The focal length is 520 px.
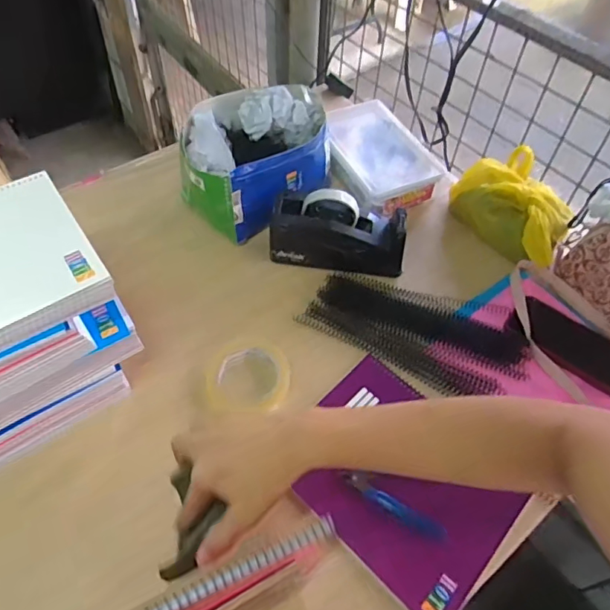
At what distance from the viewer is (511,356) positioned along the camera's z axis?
2.407ft

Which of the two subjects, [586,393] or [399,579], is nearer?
[399,579]

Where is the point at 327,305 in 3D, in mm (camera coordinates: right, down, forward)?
(33, -1, 759)

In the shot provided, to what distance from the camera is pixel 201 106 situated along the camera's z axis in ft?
2.724

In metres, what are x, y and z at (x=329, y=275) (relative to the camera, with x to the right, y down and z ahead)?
(0.038, -0.046, 0.787)

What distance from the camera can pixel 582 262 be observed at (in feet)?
2.467

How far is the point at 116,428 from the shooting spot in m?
0.637

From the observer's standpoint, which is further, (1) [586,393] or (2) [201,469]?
(1) [586,393]

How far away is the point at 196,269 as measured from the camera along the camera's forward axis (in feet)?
2.665

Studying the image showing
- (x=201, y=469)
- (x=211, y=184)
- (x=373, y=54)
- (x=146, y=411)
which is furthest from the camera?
(x=373, y=54)

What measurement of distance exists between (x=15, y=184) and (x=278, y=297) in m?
0.373

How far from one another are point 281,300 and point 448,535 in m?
0.368

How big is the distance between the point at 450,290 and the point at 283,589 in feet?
1.757

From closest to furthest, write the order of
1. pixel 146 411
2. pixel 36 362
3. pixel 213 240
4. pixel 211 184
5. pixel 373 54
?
pixel 36 362, pixel 146 411, pixel 211 184, pixel 213 240, pixel 373 54

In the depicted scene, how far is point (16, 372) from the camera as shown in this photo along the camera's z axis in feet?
1.785

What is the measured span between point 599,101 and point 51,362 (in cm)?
77.9

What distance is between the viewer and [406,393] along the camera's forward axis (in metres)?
0.688

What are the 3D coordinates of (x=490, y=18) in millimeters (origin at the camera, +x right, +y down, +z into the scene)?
(289, -445, 774)

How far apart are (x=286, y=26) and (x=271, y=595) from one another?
3.373ft

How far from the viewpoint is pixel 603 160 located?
2.404 ft

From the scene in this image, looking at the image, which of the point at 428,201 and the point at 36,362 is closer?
the point at 36,362

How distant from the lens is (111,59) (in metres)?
2.418

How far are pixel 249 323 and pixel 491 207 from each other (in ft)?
1.356
